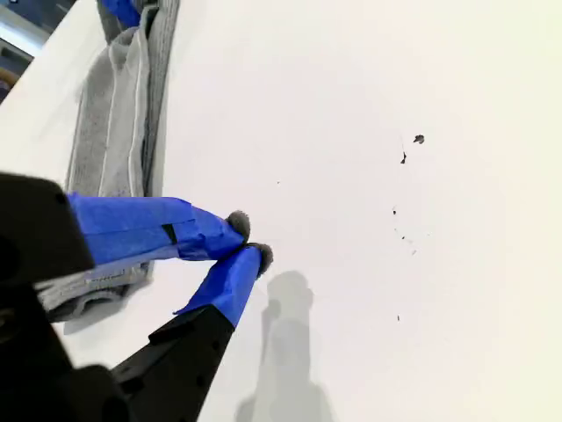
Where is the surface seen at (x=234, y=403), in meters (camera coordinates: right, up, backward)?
(-0.020, -0.079, -0.162)

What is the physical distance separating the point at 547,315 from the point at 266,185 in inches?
5.02

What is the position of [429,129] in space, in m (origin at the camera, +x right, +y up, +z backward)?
(0.055, 0.030, -0.150)

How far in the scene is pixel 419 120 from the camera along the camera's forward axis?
15.4 cm

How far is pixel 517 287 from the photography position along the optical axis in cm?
11.3

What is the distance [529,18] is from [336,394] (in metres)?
0.148

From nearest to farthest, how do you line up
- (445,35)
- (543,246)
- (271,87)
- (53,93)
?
(543,246), (445,35), (271,87), (53,93)

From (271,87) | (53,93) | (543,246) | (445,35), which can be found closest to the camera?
(543,246)

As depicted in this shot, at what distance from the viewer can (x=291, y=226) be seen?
0.581 feet

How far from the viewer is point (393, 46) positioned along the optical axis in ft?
0.582

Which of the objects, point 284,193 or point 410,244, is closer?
point 410,244

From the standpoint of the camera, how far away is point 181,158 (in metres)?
0.255

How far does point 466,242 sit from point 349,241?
43mm

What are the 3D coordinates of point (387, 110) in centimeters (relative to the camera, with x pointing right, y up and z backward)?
(4.3, 4.2, -16.6)

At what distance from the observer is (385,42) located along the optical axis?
7.15 inches

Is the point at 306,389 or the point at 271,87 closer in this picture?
the point at 306,389

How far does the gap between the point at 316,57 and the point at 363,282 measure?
0.126m

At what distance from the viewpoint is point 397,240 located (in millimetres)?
142

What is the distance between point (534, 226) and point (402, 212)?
4.1 centimetres

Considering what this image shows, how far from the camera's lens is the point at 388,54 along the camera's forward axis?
17.8 cm

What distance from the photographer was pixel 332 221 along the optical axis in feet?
0.536

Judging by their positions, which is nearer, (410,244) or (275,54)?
(410,244)
